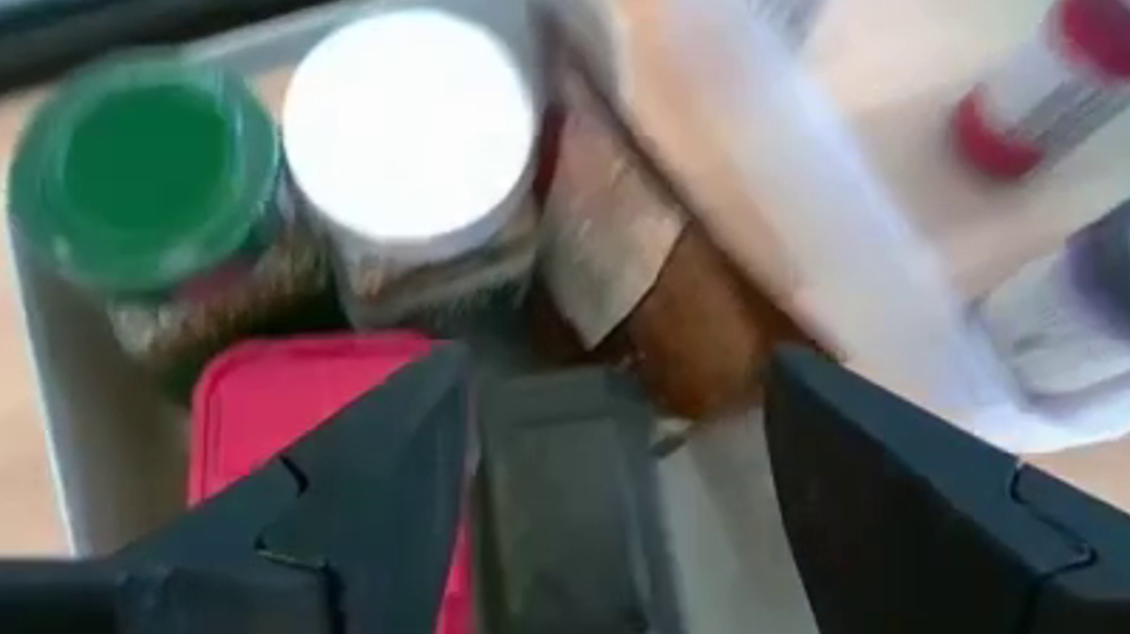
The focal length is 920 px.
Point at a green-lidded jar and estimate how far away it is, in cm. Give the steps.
Location: (145, 191)
Endpoints: (94, 65), (221, 346)
Apparent size = sqrt((221 - 94)^2 + (346 - 65)^2) = 308 px
Real size: about 5.5 cm
Distance = focal length * real size / apparent size = 920 * 5.5 / 308 = 16.4 cm
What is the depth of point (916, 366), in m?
0.230
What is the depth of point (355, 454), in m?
0.075
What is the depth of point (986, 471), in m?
0.072
